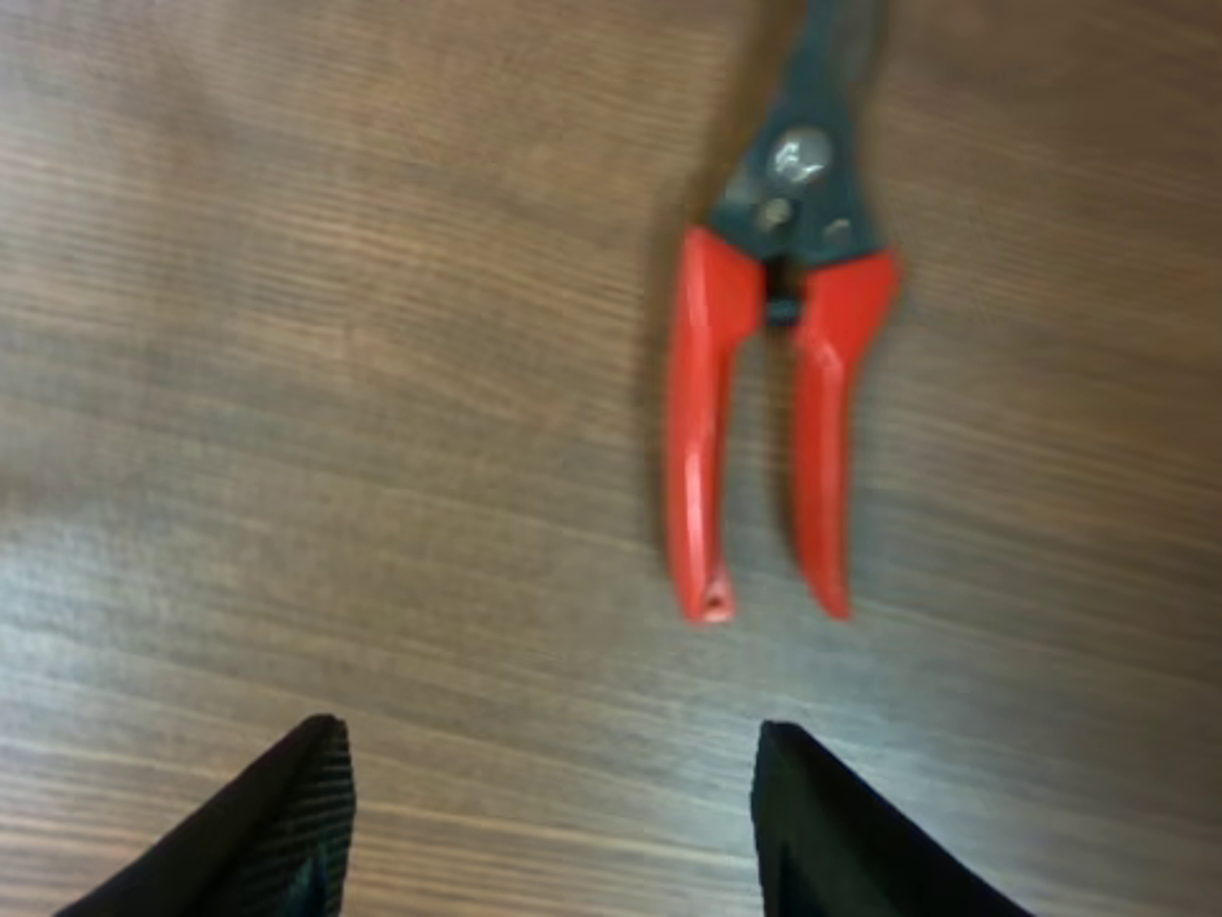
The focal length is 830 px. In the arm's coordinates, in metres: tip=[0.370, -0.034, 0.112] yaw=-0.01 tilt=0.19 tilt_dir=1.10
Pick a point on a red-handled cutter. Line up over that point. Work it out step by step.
Red-handled cutter: at (785, 230)
Where the gripper would land: (516, 468)
Error right in the image ~ 0.062 m
Error up in the image ~ 0.060 m
Image right, in the arm's axes = (cos(yaw), sin(yaw)) = (cos(-0.01), sin(-0.01)) = (1.000, -0.010)
Image up, in the arm's axes = (-sin(yaw), cos(yaw)) = (0.010, 1.000)
Move = error right * image right + error up * image up = 0.062 * (1.000, -0.010) + 0.060 * (0.010, 1.000) = (0.063, 0.059) m
Goal = tip + move = (0.370, -0.034) + (0.063, 0.059) = (0.433, 0.025) m
Distance to move = sqrt(0.063**2 + 0.059**2) = 0.086 m
Lined up before the move (within 0.02 m)? 0.086 >= 0.02, so no
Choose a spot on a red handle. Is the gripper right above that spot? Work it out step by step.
Red handle: at (854, 289)
Where the gripper would land: (516, 468)
Error right in the image ~ 0.079 m
Error up in the image ~ 0.047 m
Image right, in the arm's axes = (cos(yaw), sin(yaw)) = (cos(-0.01), sin(-0.01)) = (1.000, -0.010)
Image up, in the arm's axes = (-sin(yaw), cos(yaw)) = (0.010, 1.000)
Move = error right * image right + error up * image up = 0.079 * (1.000, -0.010) + 0.047 * (0.010, 1.000) = (0.079, 0.046) m
Goal = tip + move = (0.370, -0.034) + (0.079, 0.046) = (0.449, 0.012) m
Distance to move = sqrt(0.079**2 + 0.046**2) = 0.091 m
Lined up (within 0.02 m)? 0.091 >= 0.02, so no
